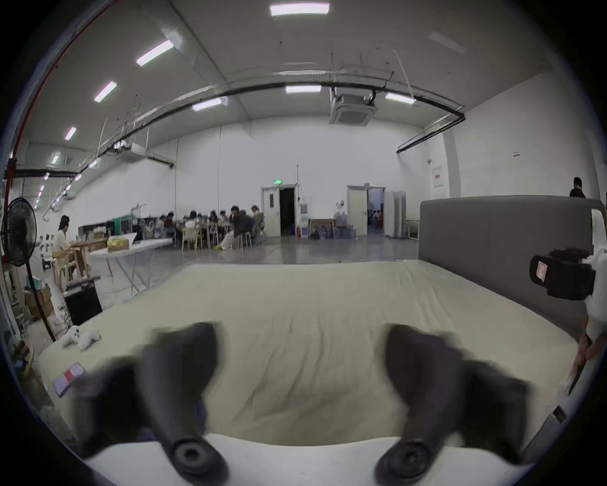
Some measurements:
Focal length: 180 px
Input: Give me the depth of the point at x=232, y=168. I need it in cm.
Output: roughly 689.0 cm
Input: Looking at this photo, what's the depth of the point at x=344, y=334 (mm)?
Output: roughly 524 mm
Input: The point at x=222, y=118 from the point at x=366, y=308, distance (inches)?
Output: roughly 333.0 in
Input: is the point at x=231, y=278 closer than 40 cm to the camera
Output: no
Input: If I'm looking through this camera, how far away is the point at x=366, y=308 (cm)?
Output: roughly 68.1 cm
